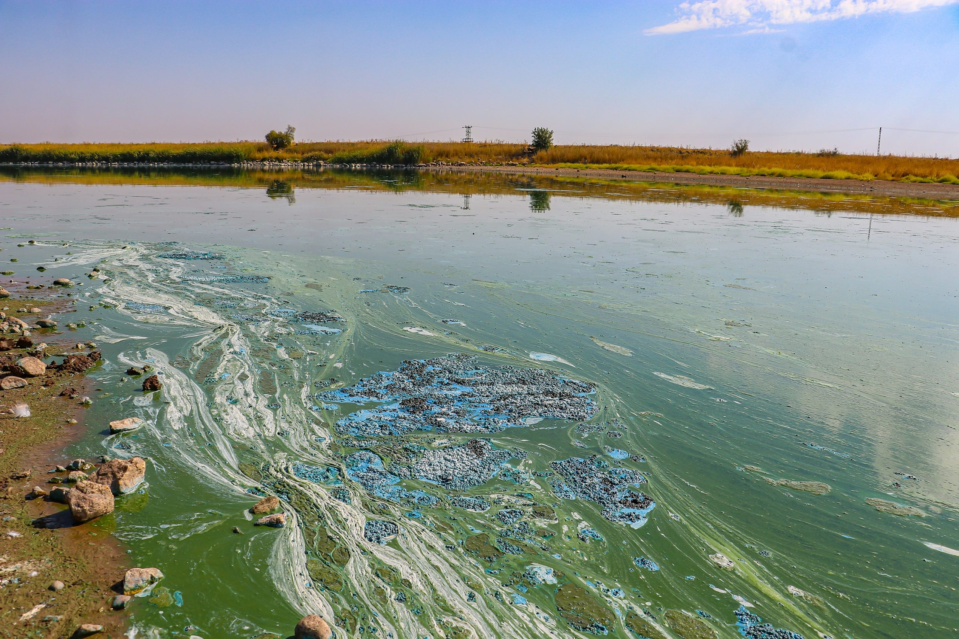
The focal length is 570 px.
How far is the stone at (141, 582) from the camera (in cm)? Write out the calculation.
Edges: (123, 592), (162, 572)
Real size ≈ 15.7 cm
Size in pixels = √((162 − 123)² + (592 − 572)²) = 44 px
Depth = focal length × real size ÷ size in pixels = 570 × 15.7 ÷ 44 = 203.4 cm
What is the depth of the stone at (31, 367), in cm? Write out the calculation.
Edges: (16, 363), (46, 365)
Real size ≈ 19.4 cm
Size in pixels = √((46 − 16)² + (365 − 363)²) = 30 px
Depth = focal length × real size ÷ size in pixels = 570 × 19.4 ÷ 30 = 368.6 cm
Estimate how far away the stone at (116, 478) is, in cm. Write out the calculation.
Edges: (88, 479), (144, 473)
Real size ≈ 26.2 cm
Size in pixels = √((144 − 88)² + (479 − 473)²) = 56 px
Depth = focal length × real size ÷ size in pixels = 570 × 26.2 ÷ 56 = 266.7 cm
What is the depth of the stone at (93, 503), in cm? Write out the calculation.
Edges: (67, 501), (114, 501)
Real size ≈ 19.5 cm
Size in pixels = 114 − 67 = 47 px
Depth = focal length × real size ÷ size in pixels = 570 × 19.5 ÷ 47 = 236.5 cm
